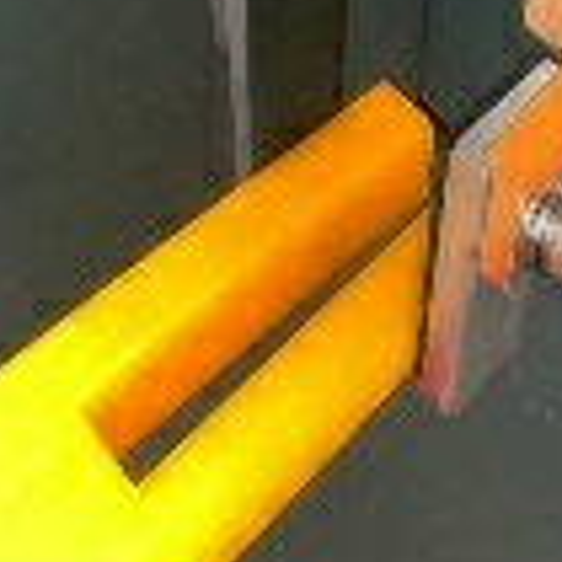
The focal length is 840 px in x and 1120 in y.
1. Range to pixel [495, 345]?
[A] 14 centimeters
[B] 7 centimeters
A
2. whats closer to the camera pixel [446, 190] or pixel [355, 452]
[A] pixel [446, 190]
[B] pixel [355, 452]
A
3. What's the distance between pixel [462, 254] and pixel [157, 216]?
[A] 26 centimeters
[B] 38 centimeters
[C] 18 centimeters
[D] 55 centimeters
A
